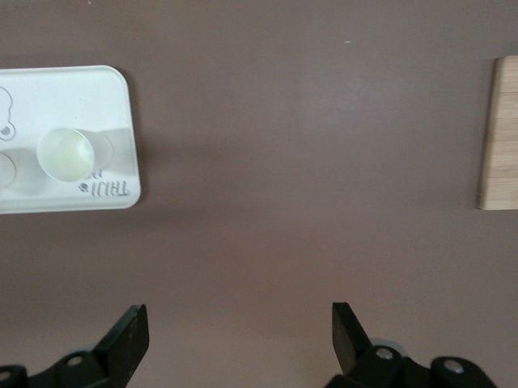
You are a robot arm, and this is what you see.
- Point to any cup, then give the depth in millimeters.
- (67, 154), 459 millimeters
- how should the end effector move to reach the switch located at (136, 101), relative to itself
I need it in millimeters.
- Not visible.
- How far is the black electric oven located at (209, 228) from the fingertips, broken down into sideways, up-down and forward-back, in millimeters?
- No black electric oven visible.
